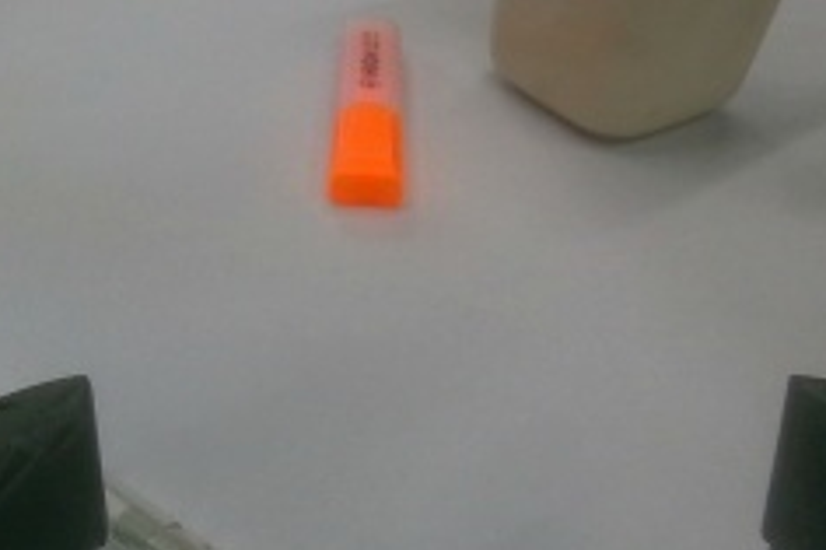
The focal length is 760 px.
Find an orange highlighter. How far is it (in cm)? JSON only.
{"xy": [369, 176], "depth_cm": 23.5}
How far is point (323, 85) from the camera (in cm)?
29.7
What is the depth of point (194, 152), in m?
0.259
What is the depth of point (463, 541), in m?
0.161
